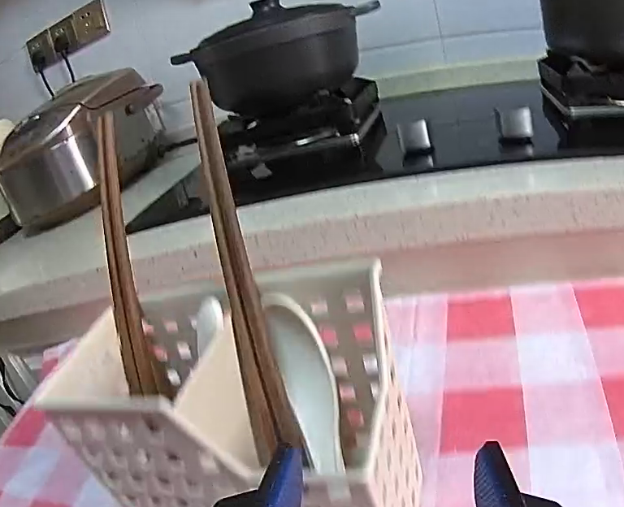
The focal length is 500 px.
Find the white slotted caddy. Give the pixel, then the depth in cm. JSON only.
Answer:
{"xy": [188, 449], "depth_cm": 17.8}

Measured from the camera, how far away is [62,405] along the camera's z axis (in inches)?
7.36

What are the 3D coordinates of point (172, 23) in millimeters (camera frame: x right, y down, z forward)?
(-306, -493, 965)

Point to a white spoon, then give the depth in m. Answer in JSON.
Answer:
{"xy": [306, 368], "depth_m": 0.221}

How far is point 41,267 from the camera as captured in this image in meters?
0.604

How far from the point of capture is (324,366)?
216mm

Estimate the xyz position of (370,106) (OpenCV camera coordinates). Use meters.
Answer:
(0.077, -0.209, 0.684)

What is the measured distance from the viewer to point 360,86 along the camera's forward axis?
693 mm

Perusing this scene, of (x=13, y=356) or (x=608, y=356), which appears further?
(x=13, y=356)

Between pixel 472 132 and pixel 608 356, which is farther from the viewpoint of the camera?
pixel 472 132

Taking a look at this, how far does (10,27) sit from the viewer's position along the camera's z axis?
1034mm

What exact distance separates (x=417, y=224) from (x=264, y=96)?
12.96 inches

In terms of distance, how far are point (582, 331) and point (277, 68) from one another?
1.535ft

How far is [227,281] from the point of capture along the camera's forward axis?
0.227 meters

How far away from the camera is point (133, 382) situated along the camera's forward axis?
24.5 centimetres

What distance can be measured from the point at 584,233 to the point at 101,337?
366 millimetres

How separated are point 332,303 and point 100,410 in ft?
0.360

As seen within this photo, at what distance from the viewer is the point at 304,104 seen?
0.646 metres

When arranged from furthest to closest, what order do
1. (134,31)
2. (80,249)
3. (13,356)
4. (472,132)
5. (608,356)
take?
(134,31)
(13,356)
(80,249)
(472,132)
(608,356)
